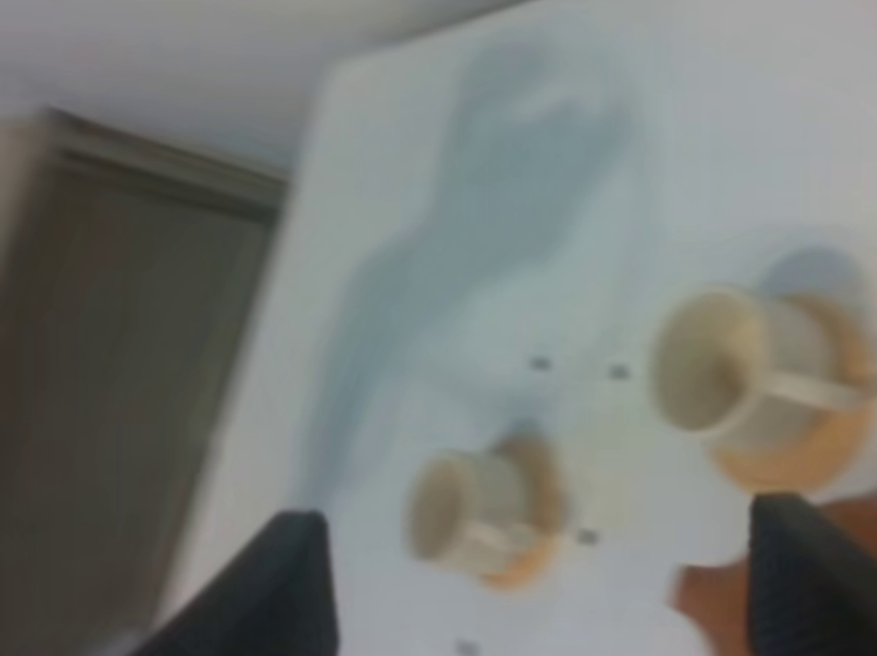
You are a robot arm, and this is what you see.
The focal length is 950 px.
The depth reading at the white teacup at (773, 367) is 298 mm.
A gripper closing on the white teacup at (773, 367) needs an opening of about 59 mm.
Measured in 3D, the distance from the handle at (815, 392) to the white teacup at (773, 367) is 15 mm.
